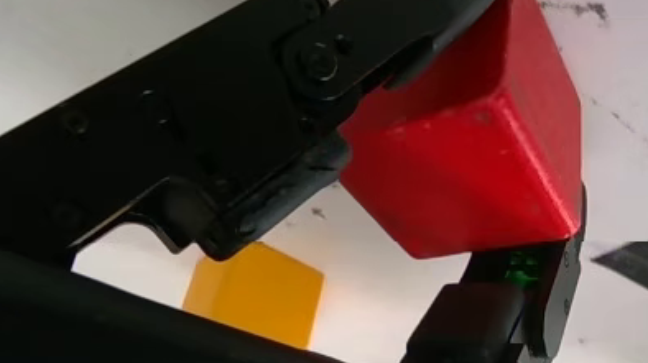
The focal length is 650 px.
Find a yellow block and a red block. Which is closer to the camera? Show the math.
Yellow block: at (262, 293), depth ≈ 27.9 cm
Red block: at (466, 160), depth ≈ 12.9 cm
Compare the depths: 12.9 < 27.9
Closer: red block
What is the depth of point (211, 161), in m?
0.082
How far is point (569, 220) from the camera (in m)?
0.137
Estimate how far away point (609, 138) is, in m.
0.194
